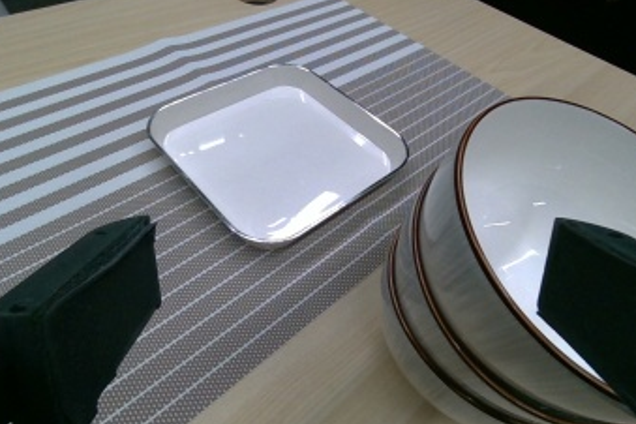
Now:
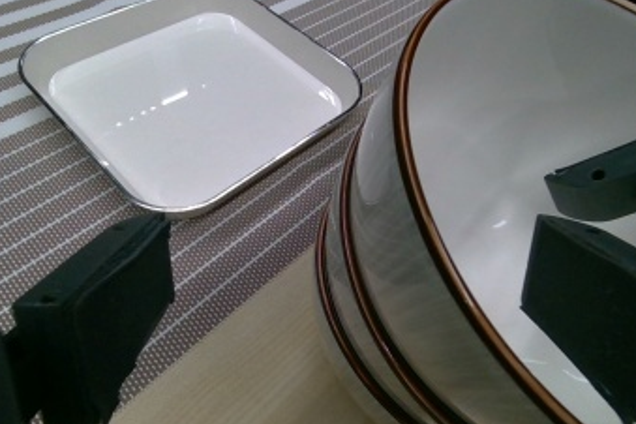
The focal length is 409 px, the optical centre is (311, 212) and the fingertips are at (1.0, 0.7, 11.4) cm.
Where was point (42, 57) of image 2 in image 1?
[163, 119]
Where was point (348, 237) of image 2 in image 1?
[419, 263]
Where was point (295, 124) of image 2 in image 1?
[355, 178]
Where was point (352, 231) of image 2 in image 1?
[422, 259]
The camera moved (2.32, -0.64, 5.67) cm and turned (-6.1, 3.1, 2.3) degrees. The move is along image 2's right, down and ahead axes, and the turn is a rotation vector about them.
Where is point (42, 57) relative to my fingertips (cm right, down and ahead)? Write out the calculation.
Match in image 1: (163, 119)
Lens distortion: small
Corrected for the turn = (163, 119) rotated by (6.1, -3.1, -2.3) degrees = (128, 76)
Shift in x = 128 - 42 = 86 px
Pixels from centre = 128 - 311 = -183 px
Depth = (focal length · move right - pixels from centre · move ahead) / shift = (409 · 2.32 - (-183) · 5.67) / 86 = (948.88 - (-1037.61)) / 86 = 1986.49 / 86 = 23.1 cm
Right of the camera ≈ -15.4 cm
Down from the camera ≈ -8.9 cm
Offset = (right, down, depth) - fingertips = (-15.4, -8.9, 23.1) - (1.0, 0.7, 11.4) = (-16.4, -9.6, 11.7) cm
Between the fingers? no
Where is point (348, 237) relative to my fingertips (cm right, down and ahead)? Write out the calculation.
Match in image 1: (419, 263)
Lens distortion: small
Corrected for the turn = (419, 263) rotated by (6.1, -3.1, -2.3) degrees = (396, 215)
Shift in x = 396 - 348 = 48 px
Pixels from centre = 396 - 311 = 85 px
Depth = (focal length · move right - pixels from centre · move ahead) / shift = (409 · 2.32 - 85 · 5.67) / 48 = (948.88 - 481.95) / 48 = 466.93 / 48 = 9.7 cm
Right of the camera = (x - centre x) · depth / focal length = (348 - 311) · 9.7 / 409 = 0.9 cm
Down from the camera = (y - centre y) · depth / focal length = (237 - 212) · 9.7 / 409 = 0.6 cm
Offset = (right, down, depth) - fingertips = (0.9, 0.6, 9.7) - (1.0, 0.7, 11.4) = (-0.1, -0.1, -1.7) cm
Between the fingers? yes
